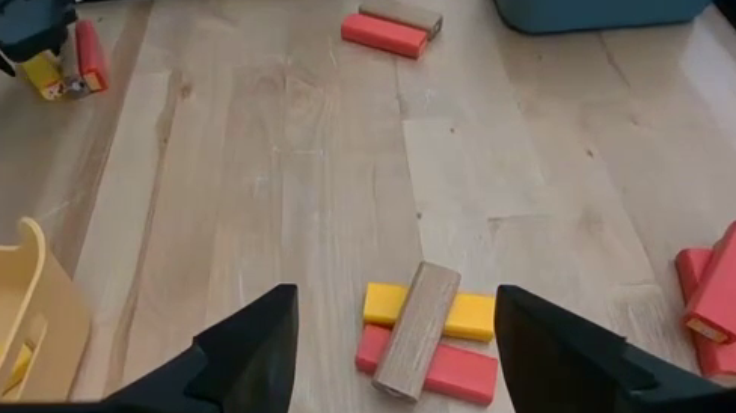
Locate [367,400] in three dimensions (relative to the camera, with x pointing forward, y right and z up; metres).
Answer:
(0.268, -0.001, -0.108)

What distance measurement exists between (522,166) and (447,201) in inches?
2.54

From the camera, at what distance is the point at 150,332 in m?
0.292

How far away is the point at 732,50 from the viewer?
0.429 m

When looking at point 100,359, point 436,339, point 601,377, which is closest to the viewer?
point 601,377

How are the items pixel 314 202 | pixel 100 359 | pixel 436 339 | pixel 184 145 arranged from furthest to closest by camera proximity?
pixel 184 145 > pixel 314 202 > pixel 100 359 > pixel 436 339

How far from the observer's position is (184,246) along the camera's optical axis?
0.328 m

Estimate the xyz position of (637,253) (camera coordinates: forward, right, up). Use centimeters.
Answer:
(31.8, 17.2, -3.1)

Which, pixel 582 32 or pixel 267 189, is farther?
pixel 582 32

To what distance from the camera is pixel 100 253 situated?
0.326 metres

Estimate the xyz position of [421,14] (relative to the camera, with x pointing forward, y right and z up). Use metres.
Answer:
(0.446, 0.048, 0.173)

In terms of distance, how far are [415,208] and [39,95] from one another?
35.2 cm

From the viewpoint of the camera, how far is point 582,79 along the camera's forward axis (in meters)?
0.414

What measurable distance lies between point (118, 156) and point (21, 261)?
12.8 centimetres

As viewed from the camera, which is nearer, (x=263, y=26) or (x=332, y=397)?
(x=332, y=397)

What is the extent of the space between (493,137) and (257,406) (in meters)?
0.337

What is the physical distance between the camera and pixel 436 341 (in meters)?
0.260

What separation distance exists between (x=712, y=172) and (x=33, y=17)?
0.483 metres

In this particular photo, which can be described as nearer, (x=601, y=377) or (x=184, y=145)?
(x=601, y=377)

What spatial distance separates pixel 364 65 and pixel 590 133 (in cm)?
19.3

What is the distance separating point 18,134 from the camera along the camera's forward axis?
1.293 ft

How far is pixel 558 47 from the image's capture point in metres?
0.439

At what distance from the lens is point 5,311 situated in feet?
0.975
